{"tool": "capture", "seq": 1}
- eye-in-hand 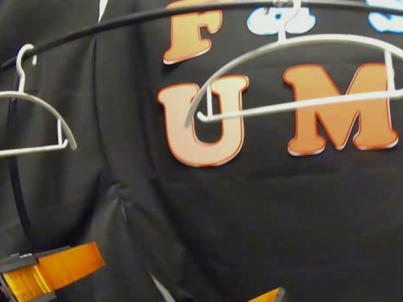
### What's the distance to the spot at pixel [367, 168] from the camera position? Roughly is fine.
0.77 m

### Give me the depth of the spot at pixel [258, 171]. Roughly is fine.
0.89 m

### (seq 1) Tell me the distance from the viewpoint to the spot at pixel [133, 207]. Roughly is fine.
1.03 m

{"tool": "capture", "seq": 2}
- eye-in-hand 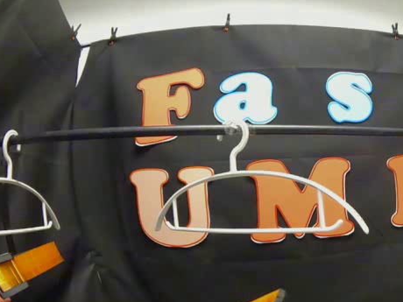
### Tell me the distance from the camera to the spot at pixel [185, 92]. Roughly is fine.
1.11 m

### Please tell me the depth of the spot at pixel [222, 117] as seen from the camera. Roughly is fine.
1.06 m

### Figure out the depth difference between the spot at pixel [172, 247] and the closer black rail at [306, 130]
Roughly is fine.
0.50 m

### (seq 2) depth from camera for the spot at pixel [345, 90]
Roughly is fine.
1.00 m

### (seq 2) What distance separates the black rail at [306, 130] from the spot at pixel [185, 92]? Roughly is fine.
0.72 m

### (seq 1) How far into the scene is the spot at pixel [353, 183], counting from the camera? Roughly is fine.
0.78 m

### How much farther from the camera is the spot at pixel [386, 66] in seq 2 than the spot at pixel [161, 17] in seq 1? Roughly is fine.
0.61 m

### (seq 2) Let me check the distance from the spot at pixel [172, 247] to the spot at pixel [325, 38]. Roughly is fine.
1.17 m

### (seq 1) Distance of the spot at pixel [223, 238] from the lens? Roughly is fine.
0.94 m

